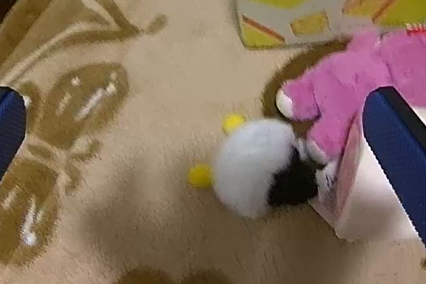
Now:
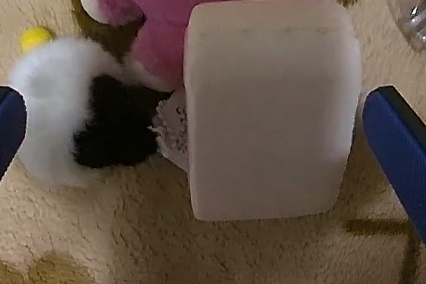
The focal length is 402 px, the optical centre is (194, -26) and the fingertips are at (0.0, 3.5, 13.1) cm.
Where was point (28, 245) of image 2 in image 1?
[190, 263]
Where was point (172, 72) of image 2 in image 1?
[332, 149]
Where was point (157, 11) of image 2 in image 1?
[333, 112]
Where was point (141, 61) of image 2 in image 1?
[315, 140]
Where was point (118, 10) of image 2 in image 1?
[303, 109]
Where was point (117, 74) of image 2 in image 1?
[298, 147]
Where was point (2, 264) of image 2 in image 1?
[161, 277]
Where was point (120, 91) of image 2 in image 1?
[298, 159]
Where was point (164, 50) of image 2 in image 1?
[331, 135]
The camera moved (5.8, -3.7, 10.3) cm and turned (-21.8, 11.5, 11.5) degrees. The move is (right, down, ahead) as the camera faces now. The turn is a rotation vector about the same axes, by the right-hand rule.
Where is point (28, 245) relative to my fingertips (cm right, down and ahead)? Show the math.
Same point in image 1: (190, 263)
Lens distortion: noticeable, but triangulation still works here
Corrected for the turn = (190, 263) rotated by (21.8, -11.5, -11.5) degrees = (150, 79)
Disparity in y = 79 − 245 = -166 px
Pixels from centre = 79 − (-26) = 105 px
Depth = (focal length × move down − pixels from centre × move ahead) ÷ disparity = (402 × (-3.7) − 105 × 10.3) ÷ (-166) = (-1487.4 − 1081.5) ÷ (-166) = -2568.9 ÷ (-166) = 15.5 cm
Right of the camera ≈ -8.3 cm
Down from the camera ≈ 13.6 cm
Offset = (right, down, depth) − fingertips = (-8.3, 13.6, 15.5) − (0.0, 3.5, 13.1) = (-8.3, 10.1, 2.4) cm
Between the fingers? no
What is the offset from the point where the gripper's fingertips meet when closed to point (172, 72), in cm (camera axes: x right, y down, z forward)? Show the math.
Same point in image 1: (332, 149)
Lens distortion: too large to triangulate
Depth ≈ 15.5 cm
Right of the camera = (x − centre x) × depth ÷ focal length = (172 − 194) × 15.5 ÷ 402 = -0.8 cm
Down from the camera = (y − centre y) × depth ÷ focal length = (72 − (-26)) × 15.5 ÷ 402 = 3.8 cm
Offset = (right, down, depth) − fingertips = (-0.8, 3.8, 15.5) − (0.0, 3.5, 13.1) = (-0.8, 0.3, 2.4) cm
Between the fingers? no
